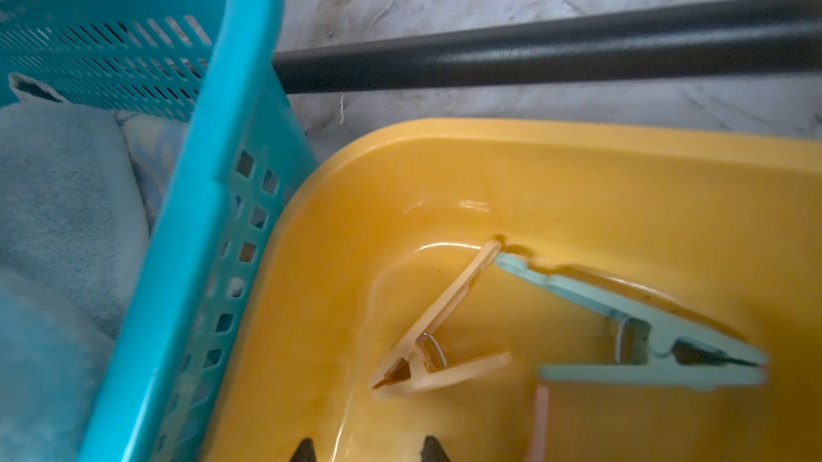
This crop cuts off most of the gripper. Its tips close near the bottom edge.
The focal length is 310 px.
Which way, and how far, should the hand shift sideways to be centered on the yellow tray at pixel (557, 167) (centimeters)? 4.7cm to the right.
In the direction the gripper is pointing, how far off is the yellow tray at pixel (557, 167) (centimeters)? Approximately 2.1cm.
